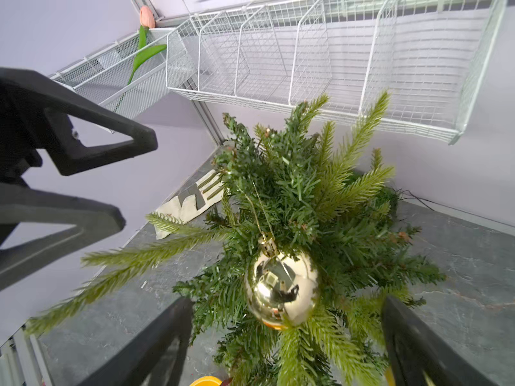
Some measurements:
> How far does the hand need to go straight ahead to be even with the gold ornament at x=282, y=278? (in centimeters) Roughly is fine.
Approximately 4 cm.
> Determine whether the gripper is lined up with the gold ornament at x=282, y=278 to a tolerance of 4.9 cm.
yes
